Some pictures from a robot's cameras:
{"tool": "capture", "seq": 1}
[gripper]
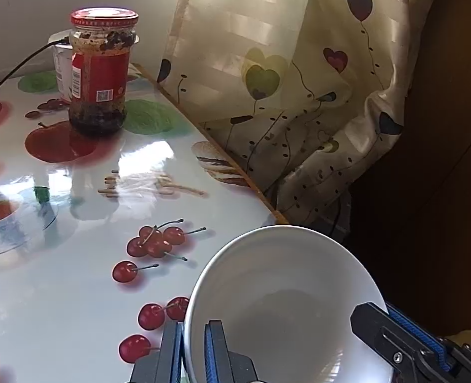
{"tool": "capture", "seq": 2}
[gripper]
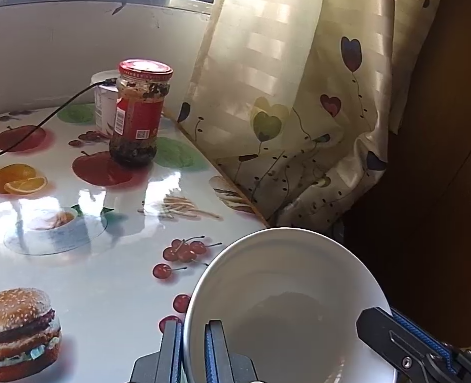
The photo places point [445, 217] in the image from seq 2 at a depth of 73.5 centimetres.
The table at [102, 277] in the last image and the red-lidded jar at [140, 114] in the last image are 20.3 centimetres apart.
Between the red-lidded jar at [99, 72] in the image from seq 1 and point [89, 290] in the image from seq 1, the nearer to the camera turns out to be point [89, 290] in the image from seq 1.
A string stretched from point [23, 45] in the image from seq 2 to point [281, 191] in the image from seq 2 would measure 53.2 centimetres.
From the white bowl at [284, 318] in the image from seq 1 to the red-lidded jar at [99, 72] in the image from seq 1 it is 26.6 centimetres.
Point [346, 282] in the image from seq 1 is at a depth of 15.7 centimetres.
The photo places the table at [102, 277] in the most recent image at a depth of 25.0 centimetres.
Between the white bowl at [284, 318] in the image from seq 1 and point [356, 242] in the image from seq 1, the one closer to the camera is the white bowl at [284, 318] in the image from seq 1.
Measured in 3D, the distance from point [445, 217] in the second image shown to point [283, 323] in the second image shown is 82.5 centimetres.
